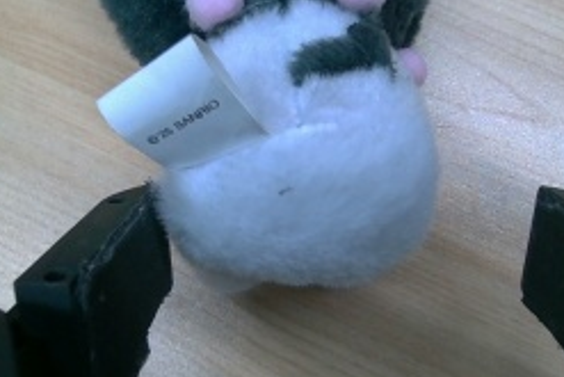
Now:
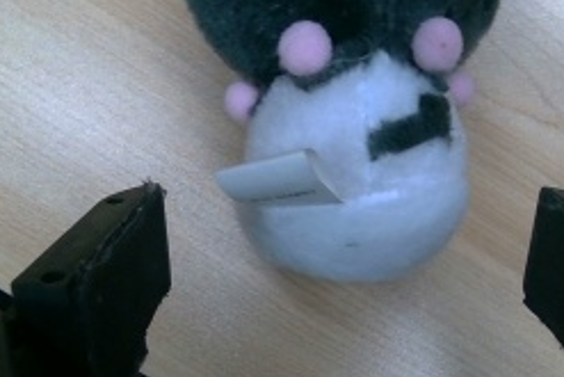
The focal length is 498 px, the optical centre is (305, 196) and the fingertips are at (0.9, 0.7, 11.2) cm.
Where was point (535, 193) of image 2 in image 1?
[534, 196]
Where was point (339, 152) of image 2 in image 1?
[255, 79]
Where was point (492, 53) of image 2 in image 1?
[447, 58]
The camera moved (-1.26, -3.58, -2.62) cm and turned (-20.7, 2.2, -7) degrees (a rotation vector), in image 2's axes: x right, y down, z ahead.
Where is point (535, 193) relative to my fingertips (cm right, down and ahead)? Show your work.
In image 1: (534, 196)
Lens distortion: small
Without the rotation = (534, 196) rotated by (20.7, -2.2, 7) degrees = (533, 39)
Disparity in y = 39 - 193 = -154 px
Pixels from centre = 39 - 196 = -157 px
Depth = (focal length · move down - pixels from centre · move ahead) / disparity = (498 · (-3.58) - (-157) · (-2.62)) / (-154) = (-1782.84 - 411.34) / (-154) = -2194.18 / (-154) = 14.2 cm
Right of the camera = (x - centre x) · depth / focal length = (535 - 305) · 14.2 / 498 = 6.6 cm
Down from the camera = (y - centre y) · depth / focal length = (193 - 196) · 14.2 / 498 = -0.1 cm
Offset = (right, down, depth) - fingertips = (6.6, -0.1, 14.2) - (0.9, 0.7, 11.2) = (5.7, -0.8, 3.0) cm
Between the fingers? no
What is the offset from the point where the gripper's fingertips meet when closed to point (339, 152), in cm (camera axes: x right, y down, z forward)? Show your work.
In image 1: (255, 79)
Lens distortion: small
Without the rotation = (255, 79) rotated by (20.7, -2.2, 7) degrees = (255, -148)
Disparity in y = -148 - 152 = -300 px
Pixels from centre = -148 - 196 = -344 px
Depth = (focal length · move down - pixels from centre · move ahead) / disparity = (498 · (-3.58) - (-344) · (-2.62)) / (-300) = (-1782.84 - 901.28) / (-300) = -2684.12 / (-300) = 8.9 cm
Right of the camera = (x - centre x) · depth / focal length = (339 - 305) · 8.9 / 498 = 0.6 cm
Down from the camera = (y - centre y) · depth / focal length = (152 - 196) · 8.9 / 498 = -0.8 cm
Offset = (right, down, depth) - fingertips = (0.6, -0.8, 8.9) - (0.9, 0.7, 11.2) = (-0.3, -1.5, -2.3) cm
Between the fingers? no
